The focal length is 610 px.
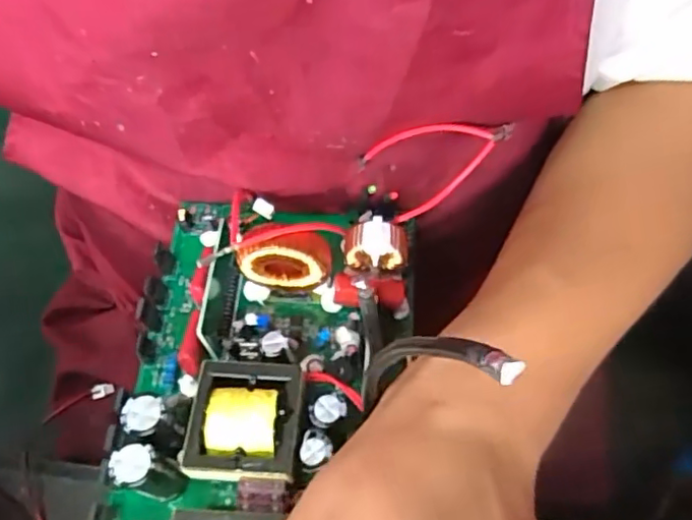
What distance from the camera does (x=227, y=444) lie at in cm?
24.5

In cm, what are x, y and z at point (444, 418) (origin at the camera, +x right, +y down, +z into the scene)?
(3.2, 5.2, 19.8)

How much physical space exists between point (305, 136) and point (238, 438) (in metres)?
0.13

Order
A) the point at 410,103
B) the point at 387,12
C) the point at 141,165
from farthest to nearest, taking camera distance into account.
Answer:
the point at 141,165 > the point at 410,103 > the point at 387,12

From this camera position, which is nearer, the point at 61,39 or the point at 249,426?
the point at 61,39

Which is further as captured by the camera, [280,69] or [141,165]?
[141,165]

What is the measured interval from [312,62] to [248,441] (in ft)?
0.49

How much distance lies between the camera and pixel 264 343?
268 millimetres

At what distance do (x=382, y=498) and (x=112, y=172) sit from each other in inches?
9.40

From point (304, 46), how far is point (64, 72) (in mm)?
90

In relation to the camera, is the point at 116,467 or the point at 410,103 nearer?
the point at 116,467

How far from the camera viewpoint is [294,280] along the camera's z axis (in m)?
0.30

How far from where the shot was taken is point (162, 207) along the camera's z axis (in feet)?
1.11

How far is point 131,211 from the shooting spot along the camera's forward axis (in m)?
0.34

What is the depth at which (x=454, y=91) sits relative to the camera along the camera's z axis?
0.802 feet

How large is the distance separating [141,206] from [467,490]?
236 millimetres

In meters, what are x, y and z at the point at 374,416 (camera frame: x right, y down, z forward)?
(0.010, 0.055, 0.211)

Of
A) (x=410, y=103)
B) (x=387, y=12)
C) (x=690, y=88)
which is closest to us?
(x=387, y=12)

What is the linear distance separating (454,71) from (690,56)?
0.402 feet

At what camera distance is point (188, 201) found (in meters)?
0.34

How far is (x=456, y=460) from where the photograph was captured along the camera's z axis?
188 mm

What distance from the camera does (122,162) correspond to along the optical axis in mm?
334

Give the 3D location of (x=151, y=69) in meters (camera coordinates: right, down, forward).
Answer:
(-0.069, -0.068, 0.223)
